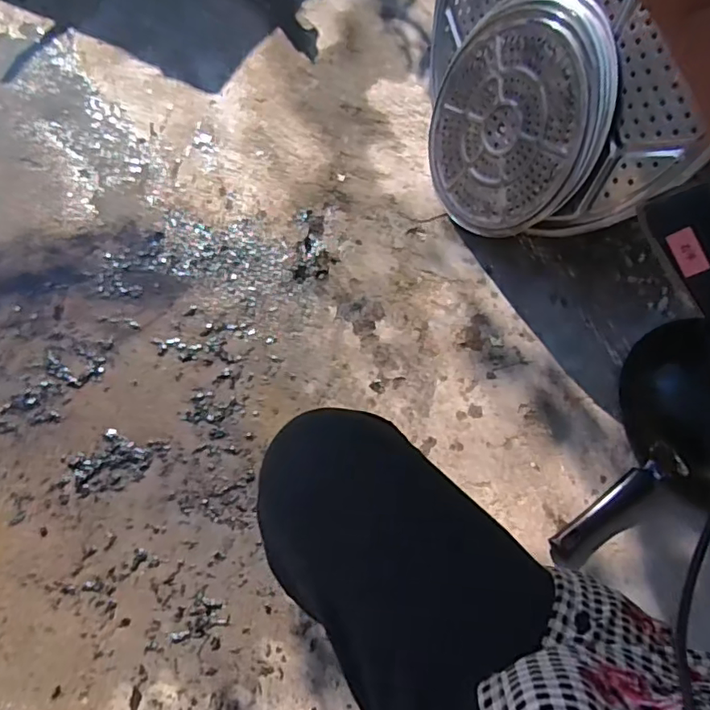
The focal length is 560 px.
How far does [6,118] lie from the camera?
1.059 metres

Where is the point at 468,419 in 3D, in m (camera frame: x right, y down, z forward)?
(0.176, 0.100, 0.868)

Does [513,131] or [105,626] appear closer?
[105,626]

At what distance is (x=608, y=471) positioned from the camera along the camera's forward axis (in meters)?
0.845

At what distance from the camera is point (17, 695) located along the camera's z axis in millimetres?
712

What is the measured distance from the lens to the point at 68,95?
1.095 meters

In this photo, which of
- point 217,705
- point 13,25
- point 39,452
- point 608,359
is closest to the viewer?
point 217,705

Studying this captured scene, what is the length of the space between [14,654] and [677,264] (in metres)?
0.871

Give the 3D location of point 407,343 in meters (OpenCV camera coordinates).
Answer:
(0.086, -0.019, 0.920)

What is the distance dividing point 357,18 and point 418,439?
0.909 meters

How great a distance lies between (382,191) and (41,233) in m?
0.600

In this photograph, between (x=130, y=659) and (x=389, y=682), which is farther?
(x=130, y=659)

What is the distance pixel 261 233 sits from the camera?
0.988 metres

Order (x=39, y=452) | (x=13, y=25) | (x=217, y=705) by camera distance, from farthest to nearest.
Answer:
(x=13, y=25) → (x=39, y=452) → (x=217, y=705)

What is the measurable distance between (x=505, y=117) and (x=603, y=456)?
55.0cm

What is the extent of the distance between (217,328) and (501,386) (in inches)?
18.42

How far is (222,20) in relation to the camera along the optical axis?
1.177 m

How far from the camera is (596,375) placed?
0.899 metres

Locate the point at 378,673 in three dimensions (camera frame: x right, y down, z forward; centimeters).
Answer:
(1.6, 21.6, 37.8)

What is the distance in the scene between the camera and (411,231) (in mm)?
1001

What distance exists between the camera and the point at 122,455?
0.833m

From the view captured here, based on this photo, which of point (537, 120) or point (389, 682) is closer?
point (389, 682)

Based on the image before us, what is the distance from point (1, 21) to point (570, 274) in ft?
4.095
